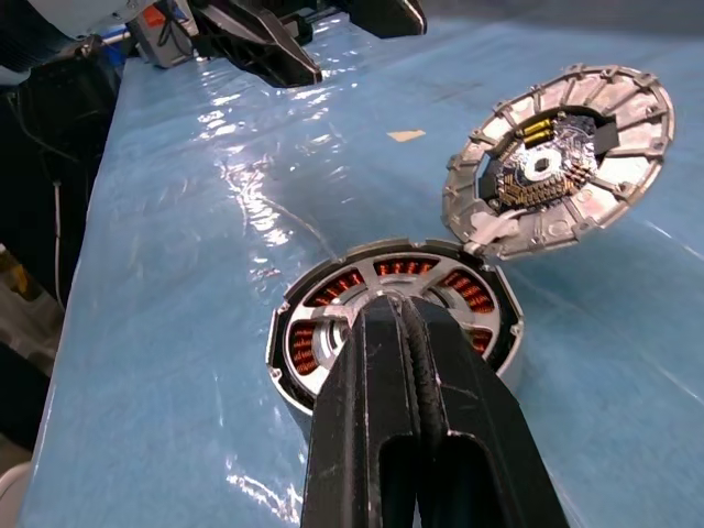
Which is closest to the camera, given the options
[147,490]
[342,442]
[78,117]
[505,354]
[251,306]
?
[342,442]

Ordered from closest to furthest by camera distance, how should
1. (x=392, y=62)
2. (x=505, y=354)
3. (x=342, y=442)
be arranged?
(x=342, y=442) → (x=505, y=354) → (x=392, y=62)

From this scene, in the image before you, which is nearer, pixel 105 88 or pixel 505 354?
pixel 505 354

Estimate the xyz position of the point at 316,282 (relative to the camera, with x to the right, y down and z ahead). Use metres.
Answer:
(-0.012, 0.006, 0.189)

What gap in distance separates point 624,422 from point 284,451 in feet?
0.383

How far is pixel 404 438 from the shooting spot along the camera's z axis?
6.1cm

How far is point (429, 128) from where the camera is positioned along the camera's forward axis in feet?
1.193

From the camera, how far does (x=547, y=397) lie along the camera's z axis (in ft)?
0.507

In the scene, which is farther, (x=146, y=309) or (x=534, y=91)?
(x=146, y=309)

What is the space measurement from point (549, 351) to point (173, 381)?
0.539ft

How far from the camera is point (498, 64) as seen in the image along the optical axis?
44.6 centimetres

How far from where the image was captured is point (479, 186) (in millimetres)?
199

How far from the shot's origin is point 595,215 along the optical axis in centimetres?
14.8

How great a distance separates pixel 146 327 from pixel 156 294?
29 mm

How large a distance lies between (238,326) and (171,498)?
0.278 ft

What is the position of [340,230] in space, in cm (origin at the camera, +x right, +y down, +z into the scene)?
(-0.2, -2.3, 27.2)

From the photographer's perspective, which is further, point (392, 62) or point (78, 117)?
point (78, 117)

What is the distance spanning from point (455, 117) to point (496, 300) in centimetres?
25.8

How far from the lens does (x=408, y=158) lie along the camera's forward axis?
329mm

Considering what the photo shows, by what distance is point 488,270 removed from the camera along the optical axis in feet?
0.560

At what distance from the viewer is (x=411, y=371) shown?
0.240 feet

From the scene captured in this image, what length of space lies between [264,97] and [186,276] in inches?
14.42

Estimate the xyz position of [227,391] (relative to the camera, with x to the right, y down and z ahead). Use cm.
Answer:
(-5.0, 5.3, 18.9)
